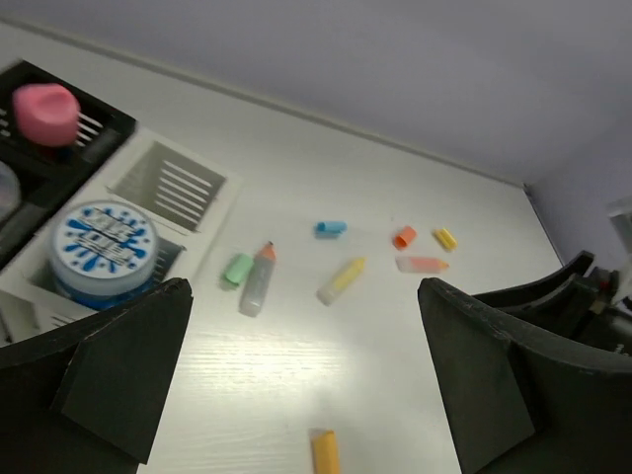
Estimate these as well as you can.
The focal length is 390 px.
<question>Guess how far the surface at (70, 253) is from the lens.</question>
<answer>The depth is 236 millimetres.</answer>
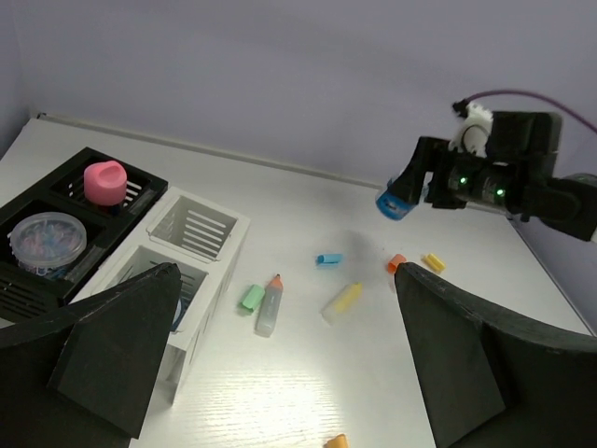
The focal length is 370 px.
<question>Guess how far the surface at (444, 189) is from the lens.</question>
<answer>The depth is 524 millimetres.</answer>
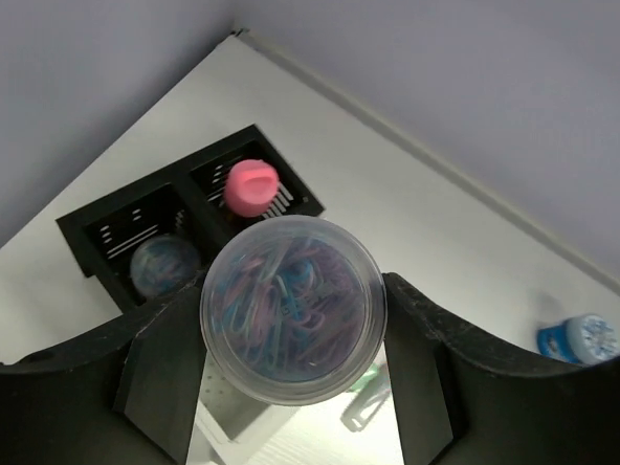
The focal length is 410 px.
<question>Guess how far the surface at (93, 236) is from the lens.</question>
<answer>The depth is 311 millimetres.</answer>
